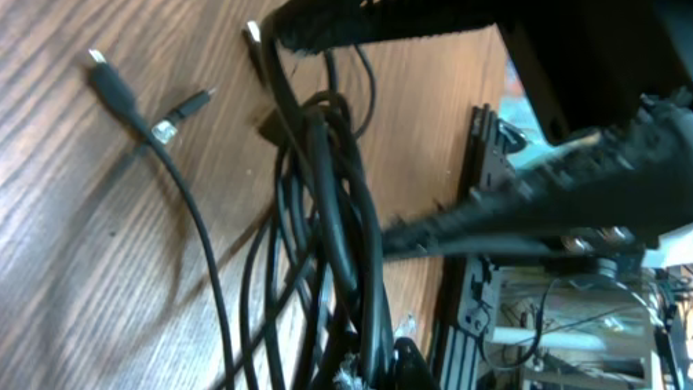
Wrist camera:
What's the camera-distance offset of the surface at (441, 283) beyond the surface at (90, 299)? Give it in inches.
8.0 inches
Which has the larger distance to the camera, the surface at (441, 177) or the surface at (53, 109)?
The surface at (441, 177)
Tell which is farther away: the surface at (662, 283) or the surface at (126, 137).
The surface at (662, 283)
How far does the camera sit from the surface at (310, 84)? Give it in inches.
13.1 inches
